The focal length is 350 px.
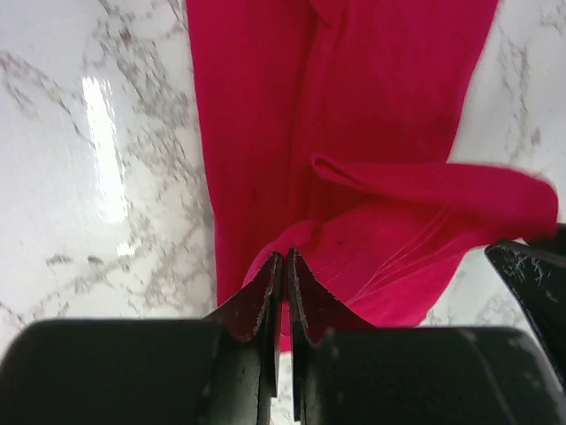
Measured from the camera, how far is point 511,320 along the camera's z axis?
38.7 centimetres

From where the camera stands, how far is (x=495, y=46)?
0.760ft

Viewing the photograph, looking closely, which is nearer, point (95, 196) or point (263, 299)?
point (263, 299)

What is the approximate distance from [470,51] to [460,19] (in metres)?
0.022

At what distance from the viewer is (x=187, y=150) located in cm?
20.7

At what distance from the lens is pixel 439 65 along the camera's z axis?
0.219 m

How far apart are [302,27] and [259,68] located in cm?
3.2

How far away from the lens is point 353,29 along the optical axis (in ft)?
0.637

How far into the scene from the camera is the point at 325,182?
220 mm

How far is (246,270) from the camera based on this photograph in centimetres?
24.3

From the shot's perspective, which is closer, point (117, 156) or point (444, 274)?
point (117, 156)

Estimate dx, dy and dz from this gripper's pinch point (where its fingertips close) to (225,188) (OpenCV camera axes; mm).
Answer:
(-37, -35, 67)

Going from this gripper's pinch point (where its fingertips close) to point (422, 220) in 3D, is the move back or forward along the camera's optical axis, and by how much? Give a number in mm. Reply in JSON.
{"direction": "forward", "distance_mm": 32}

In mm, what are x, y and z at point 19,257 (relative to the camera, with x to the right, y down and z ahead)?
(-163, 26, 208)

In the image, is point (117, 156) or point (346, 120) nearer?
point (117, 156)

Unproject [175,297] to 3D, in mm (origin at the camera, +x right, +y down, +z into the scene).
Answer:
(-82, 61, 251)

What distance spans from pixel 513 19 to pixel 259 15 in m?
0.171

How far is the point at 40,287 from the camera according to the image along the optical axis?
22.0 cm

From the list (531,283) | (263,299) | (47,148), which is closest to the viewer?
(263,299)

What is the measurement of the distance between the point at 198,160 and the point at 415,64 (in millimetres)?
147

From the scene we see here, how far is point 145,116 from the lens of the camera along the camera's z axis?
192mm

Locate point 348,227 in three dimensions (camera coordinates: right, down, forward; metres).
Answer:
(0.029, 0.006, 0.168)

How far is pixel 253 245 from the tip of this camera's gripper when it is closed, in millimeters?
89

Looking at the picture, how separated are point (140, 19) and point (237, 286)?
0.566ft

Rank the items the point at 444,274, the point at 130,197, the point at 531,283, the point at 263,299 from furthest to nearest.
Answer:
the point at 444,274 > the point at 130,197 > the point at 531,283 > the point at 263,299

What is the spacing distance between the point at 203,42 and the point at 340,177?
3.97 inches

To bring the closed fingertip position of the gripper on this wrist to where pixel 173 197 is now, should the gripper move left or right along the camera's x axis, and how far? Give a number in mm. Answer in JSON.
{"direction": "left", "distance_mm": 70}
